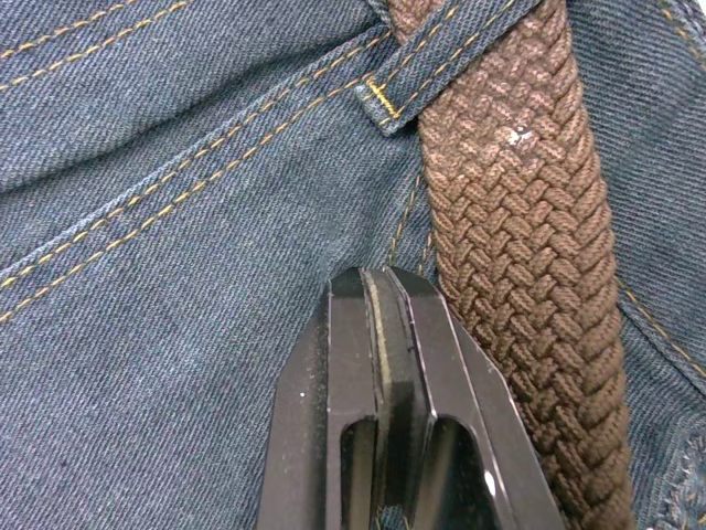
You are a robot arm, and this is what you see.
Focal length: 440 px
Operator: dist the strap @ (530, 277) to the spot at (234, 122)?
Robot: 0.067 metres
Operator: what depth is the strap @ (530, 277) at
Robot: 0.080 metres
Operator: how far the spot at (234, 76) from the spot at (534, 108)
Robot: 0.061 metres
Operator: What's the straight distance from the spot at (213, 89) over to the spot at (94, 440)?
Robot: 0.076 metres
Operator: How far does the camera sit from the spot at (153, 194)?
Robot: 0.090 metres
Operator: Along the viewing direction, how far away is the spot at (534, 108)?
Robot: 0.081 metres
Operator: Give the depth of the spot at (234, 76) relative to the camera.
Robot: 0.092 metres
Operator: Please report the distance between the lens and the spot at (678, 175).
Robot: 0.092 metres
